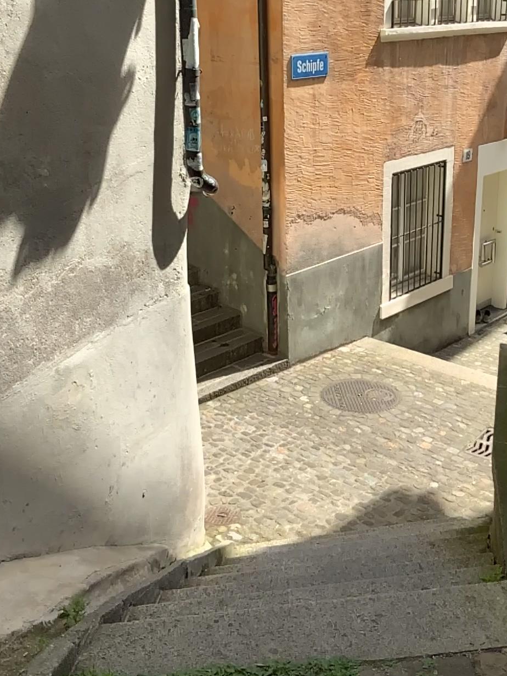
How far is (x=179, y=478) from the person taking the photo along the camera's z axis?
4.45 metres

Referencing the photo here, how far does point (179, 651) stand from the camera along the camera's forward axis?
113 inches

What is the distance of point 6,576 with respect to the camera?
130 inches

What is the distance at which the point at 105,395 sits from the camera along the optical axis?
382 centimetres

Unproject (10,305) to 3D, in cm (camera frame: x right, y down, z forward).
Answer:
(-87, -12, 317)

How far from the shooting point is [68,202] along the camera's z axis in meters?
3.34

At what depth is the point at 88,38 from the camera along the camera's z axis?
327 centimetres

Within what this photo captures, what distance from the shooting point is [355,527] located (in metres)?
4.58

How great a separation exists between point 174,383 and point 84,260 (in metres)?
1.02

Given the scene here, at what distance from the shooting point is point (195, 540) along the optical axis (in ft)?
15.0

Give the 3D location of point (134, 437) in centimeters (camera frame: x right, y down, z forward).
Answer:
(-54, 45, 406)

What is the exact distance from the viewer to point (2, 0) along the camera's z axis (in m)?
2.84

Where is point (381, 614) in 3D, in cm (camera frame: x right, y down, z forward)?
(43, 92, 301)

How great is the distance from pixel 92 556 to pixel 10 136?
1719 millimetres
